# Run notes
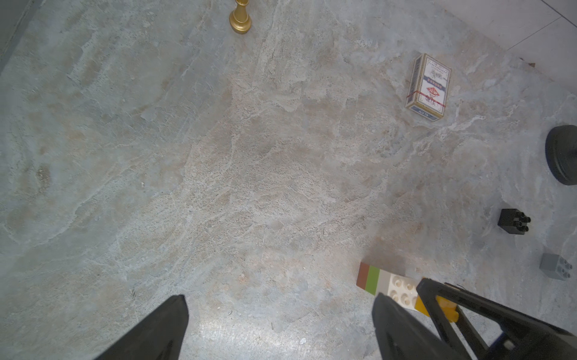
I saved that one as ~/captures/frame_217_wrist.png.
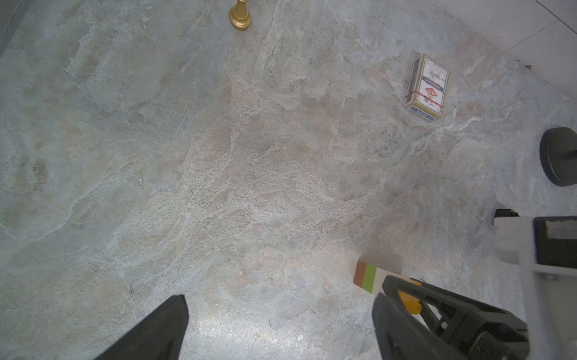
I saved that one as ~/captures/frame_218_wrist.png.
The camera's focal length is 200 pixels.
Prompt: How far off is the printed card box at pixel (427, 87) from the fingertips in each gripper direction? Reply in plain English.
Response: Seen from the gripper's frame, the fingertips reach the printed card box at pixel (427, 87) by moving 23.2 centimetres to the right, 7.9 centimetres up and 28.9 centimetres forward.

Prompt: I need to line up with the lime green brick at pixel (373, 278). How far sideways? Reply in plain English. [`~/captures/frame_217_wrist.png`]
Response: With respect to the gripper tips, the lateral displacement of the lime green brick at pixel (373, 278) is 11.6 centimetres to the right.

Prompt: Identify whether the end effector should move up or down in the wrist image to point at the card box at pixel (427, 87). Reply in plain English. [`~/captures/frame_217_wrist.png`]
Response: Judging by the wrist camera, the tool tip reaches alignment with the card box at pixel (427, 87) by moving up.

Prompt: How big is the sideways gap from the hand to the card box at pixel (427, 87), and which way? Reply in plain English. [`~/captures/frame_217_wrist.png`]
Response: Compared with the fingertips, the card box at pixel (427, 87) sits off to the side by 23.1 centimetres to the right.

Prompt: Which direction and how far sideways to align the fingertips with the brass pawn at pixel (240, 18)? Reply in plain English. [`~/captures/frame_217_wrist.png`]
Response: Relative to the jaws, the side-to-side position of the brass pawn at pixel (240, 18) is 5.2 centimetres to the left.

